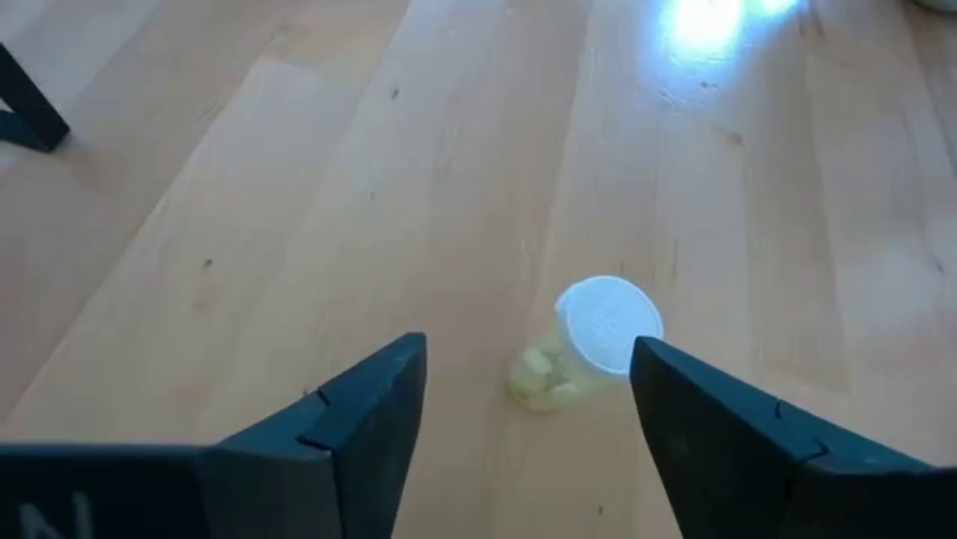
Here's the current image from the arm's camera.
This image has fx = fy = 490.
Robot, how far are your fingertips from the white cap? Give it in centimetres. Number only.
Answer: 2.8
